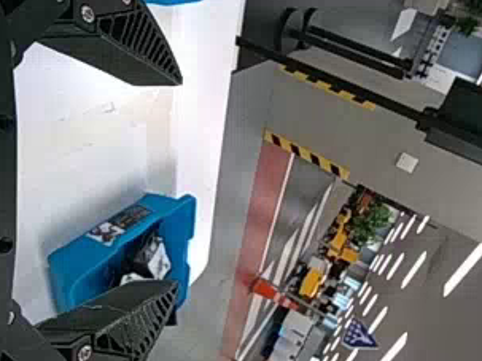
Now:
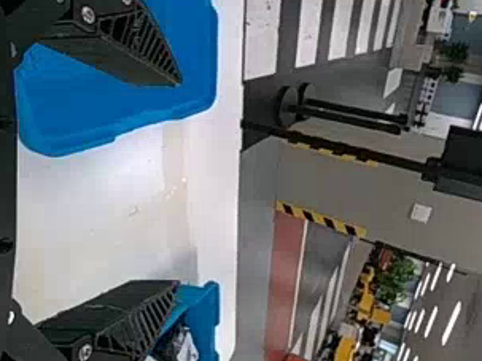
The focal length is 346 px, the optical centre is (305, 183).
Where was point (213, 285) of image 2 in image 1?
[190, 198]
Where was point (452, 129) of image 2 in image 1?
[456, 81]
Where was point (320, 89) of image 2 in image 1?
[326, 18]
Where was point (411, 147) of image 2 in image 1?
[411, 94]
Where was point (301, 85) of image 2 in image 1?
[308, 10]
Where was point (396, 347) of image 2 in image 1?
[359, 284]
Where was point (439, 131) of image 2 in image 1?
[441, 85]
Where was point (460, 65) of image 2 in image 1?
[477, 18]
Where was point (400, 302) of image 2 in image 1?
[370, 245]
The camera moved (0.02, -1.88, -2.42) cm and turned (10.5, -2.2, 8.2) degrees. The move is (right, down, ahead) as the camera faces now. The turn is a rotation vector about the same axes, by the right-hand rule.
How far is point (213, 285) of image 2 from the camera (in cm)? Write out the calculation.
Match in image 1: (190, 198)
Lens distortion: small
Corrected for the turn = (190, 198) rotated by (-10.5, 2.2, -8.2) degrees = (209, 278)
Disparity in y = 278 - 285 = -7 px, too small to triangulate
Depth by eye ~ 58.5 cm
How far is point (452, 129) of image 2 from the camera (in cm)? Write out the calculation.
Match in image 1: (456, 81)
Lens distortion: small
Corrected for the turn = (456, 81) rotated by (-10.5, 2.2, -8.2) degrees = (454, 125)
Disparity in y = 125 - 129 = -4 px, too small to triangulate
Depth by eye ~ 163.4 cm
